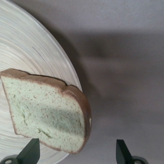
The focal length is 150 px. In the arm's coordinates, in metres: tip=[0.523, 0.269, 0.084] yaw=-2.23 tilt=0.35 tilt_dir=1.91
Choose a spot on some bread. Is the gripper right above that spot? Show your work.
Bread: pixel (48, 115)
Where the gripper would land: (84, 127)
Offset right in the image ≈ -0.055 m
Offset up in the image ≈ 0.007 m
Image right, in the arm's axes = (cos(yaw), sin(yaw)) = (cos(-2.23), sin(-2.23)) = (-0.612, -0.790)
Image up, in the arm's axes = (-sin(yaw), cos(yaw)) = (0.790, -0.612)
Move = offset right × image right + offset up × image up = -0.055 × (-0.612, -0.790) + 0.007 × (0.790, -0.612) = (0.039, 0.039) m
Target = tip + move = (0.523, 0.269) + (0.039, 0.039) = (0.562, 0.308) m
Distance to move = √(0.039² + 0.039²) = 0.055 m
Lined up (within 0.02 m)? 0.055 ≥ 0.02, so no
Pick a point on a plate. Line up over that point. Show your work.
Plate: pixel (1, 56)
Where the gripper would land: (84, 127)
Offset right in the image ≈ -0.138 m
Offset up in the image ≈ 0.082 m
Image right, in the arm's axes = (cos(yaw), sin(yaw)) = (cos(-2.23), sin(-2.23)) = (-0.612, -0.790)
Image up, in the arm's axes = (-sin(yaw), cos(yaw)) = (0.790, -0.612)
Move = offset right × image right + offset up × image up = -0.138 × (-0.612, -0.790) + 0.082 × (0.790, -0.612) = (0.149, 0.059) m
Target = tip + move = (0.523, 0.269) + (0.149, 0.059) = (0.672, 0.328) m
Distance to move = √(0.149² + 0.059²) = 0.160 m
Lined up before moving (within 0.02 m)? 0.160 ≥ 0.02, so no
